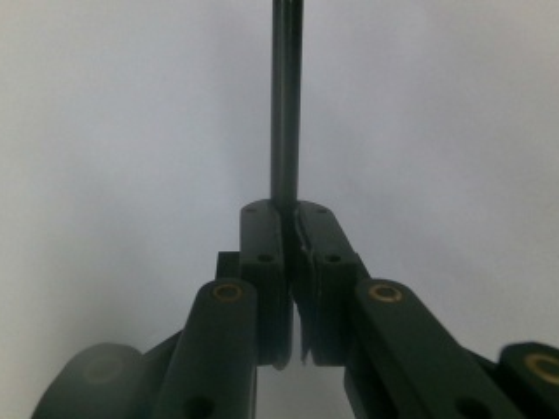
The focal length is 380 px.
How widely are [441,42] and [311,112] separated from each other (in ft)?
0.194

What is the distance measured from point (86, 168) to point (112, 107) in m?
0.029

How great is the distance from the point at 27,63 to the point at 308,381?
0.593 feet

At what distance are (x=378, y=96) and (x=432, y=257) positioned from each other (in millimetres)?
65

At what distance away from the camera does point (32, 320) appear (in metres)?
0.139

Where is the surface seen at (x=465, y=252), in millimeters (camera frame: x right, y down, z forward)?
(65, 15, 138)

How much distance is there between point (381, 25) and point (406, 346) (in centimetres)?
14.4

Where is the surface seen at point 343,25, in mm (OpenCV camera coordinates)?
(26, -77, 161)

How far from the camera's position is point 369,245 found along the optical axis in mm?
140

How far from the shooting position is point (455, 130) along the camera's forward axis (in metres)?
0.148

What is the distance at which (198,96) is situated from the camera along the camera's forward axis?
0.156 m

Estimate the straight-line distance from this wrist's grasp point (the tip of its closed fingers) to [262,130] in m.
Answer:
0.055

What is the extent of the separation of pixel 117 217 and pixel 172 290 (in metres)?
0.037

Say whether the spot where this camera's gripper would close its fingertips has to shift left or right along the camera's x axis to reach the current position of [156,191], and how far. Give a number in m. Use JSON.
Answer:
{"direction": "left", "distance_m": 0.049}

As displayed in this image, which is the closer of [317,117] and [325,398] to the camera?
[325,398]

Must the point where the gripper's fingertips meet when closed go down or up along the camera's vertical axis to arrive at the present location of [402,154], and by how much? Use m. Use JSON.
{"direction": "up", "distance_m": 0.027}

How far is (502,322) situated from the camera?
5.23 inches

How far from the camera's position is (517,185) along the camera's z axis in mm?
143

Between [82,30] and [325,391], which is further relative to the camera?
[82,30]

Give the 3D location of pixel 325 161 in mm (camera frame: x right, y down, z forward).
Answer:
(18, -18, 148)

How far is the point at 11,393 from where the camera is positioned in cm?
13.3

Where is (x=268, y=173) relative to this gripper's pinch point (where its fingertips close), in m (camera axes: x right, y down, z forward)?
(-0.004, -0.020, 0.035)

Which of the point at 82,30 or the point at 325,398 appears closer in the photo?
the point at 325,398

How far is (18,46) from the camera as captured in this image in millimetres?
166

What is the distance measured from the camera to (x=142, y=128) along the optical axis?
15.4 cm
